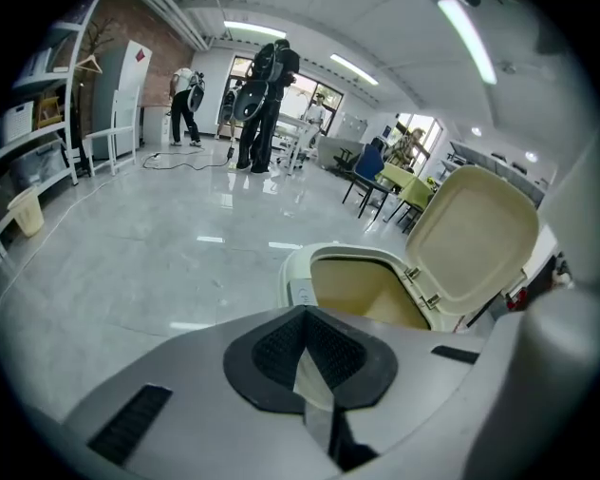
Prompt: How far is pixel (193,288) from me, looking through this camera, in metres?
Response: 0.461 m

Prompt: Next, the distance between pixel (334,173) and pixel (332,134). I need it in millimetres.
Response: 1550 mm

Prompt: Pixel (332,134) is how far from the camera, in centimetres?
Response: 405.6 cm

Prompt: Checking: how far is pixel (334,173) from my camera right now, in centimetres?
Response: 392.2 cm

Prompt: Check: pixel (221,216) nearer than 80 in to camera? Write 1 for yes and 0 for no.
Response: 1

